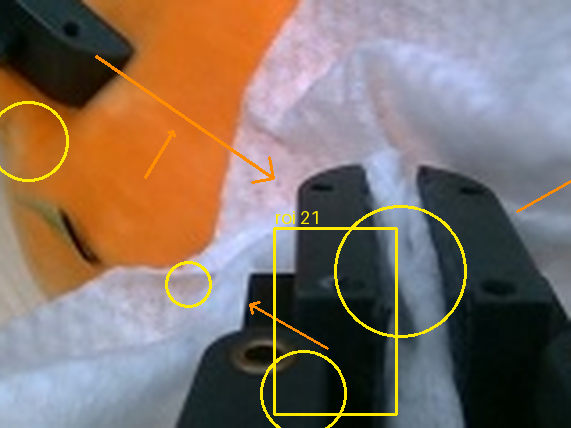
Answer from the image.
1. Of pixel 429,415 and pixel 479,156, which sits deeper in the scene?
Pixel 479,156.
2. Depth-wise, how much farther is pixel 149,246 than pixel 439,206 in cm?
2.5 cm.
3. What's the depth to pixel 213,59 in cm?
12.0 cm.
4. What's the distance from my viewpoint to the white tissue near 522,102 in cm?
10.3 cm.
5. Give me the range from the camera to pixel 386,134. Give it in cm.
11.3 cm.
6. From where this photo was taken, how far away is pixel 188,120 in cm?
11.8 cm.
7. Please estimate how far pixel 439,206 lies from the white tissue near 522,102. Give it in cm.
2.2 cm.
